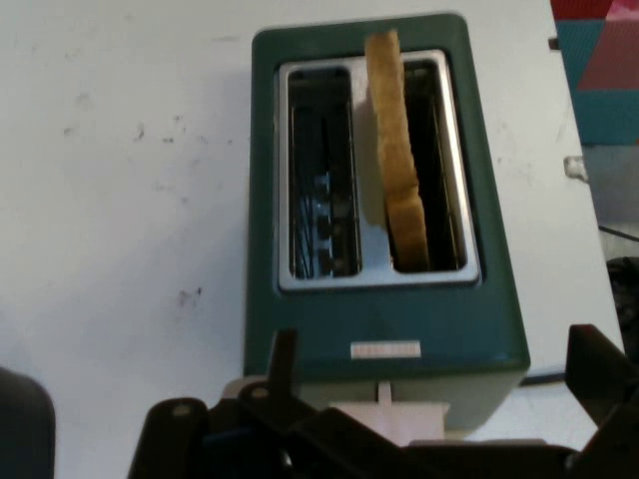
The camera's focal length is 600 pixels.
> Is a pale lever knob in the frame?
yes
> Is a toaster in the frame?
yes
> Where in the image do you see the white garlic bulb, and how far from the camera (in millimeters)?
I don't see any white garlic bulb in this image.
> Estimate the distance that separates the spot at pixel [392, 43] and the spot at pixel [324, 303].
roughly 127 mm
